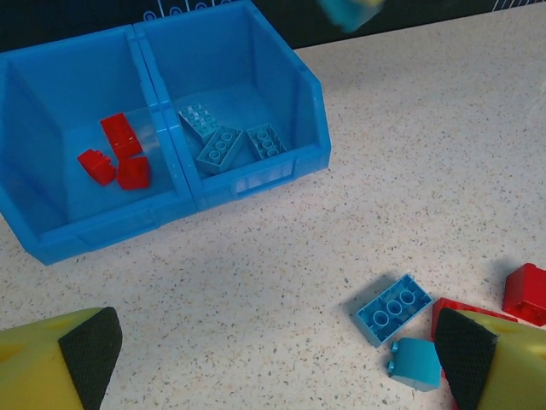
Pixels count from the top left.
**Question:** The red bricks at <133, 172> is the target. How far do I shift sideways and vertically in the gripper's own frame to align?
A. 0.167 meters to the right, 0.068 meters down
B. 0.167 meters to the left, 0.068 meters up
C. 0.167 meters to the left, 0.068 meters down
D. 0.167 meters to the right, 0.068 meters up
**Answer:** C

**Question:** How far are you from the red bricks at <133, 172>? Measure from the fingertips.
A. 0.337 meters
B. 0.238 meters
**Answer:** A

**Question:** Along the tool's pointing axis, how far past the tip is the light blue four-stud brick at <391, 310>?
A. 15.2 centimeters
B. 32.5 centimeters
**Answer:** A

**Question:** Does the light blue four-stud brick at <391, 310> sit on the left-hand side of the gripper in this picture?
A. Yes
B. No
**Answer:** B

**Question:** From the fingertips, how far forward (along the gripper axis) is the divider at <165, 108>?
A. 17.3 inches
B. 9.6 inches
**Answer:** B

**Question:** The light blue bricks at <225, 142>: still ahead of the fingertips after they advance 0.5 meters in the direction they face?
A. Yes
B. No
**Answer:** B

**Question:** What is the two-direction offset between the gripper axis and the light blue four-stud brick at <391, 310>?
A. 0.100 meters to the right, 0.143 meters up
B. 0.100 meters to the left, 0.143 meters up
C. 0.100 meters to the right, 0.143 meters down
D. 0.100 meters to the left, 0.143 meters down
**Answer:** C

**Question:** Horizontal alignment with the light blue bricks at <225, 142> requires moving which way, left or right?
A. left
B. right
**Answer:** A

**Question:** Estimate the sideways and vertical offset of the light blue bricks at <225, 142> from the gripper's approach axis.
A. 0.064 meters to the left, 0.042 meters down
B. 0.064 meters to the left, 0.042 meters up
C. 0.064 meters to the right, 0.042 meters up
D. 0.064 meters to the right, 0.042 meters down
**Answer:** A

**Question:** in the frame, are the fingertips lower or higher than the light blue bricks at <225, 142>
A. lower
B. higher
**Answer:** A

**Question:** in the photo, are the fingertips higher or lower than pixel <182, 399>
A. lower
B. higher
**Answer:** B

